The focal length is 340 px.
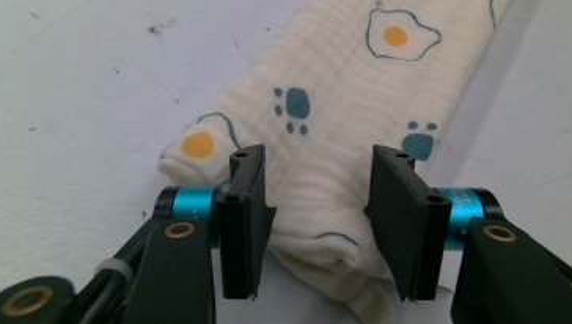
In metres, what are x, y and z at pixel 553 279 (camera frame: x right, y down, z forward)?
(0.044, 0.019, 0.056)

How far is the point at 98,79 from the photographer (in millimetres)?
142

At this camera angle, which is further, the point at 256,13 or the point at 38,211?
the point at 256,13

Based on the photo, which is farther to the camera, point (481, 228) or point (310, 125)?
point (310, 125)

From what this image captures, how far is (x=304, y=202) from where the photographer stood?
98 millimetres

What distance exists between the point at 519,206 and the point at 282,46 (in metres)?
0.10

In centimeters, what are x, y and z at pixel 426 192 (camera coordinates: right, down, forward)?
(3.0, 0.7, 7.4)

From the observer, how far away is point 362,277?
0.292 feet

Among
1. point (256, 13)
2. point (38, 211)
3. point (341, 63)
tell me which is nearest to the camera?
point (38, 211)

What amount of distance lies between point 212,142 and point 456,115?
94mm

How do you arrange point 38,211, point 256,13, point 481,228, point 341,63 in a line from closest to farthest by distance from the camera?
point 481,228
point 38,211
point 341,63
point 256,13

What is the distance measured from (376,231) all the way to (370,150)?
1.23 inches

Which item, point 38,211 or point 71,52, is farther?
point 71,52

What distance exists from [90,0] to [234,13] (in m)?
0.07

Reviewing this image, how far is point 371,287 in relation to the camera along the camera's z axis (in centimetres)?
9.0

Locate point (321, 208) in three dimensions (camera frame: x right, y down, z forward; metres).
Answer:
(0.010, 0.013, 0.096)

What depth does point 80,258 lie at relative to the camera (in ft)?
0.35

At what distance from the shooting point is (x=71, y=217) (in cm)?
11.4

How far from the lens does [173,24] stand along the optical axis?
0.16 meters

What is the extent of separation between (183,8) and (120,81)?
0.05m

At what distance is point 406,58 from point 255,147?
8.4 cm

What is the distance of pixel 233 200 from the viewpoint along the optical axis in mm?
71

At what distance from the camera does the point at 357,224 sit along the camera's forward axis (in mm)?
93
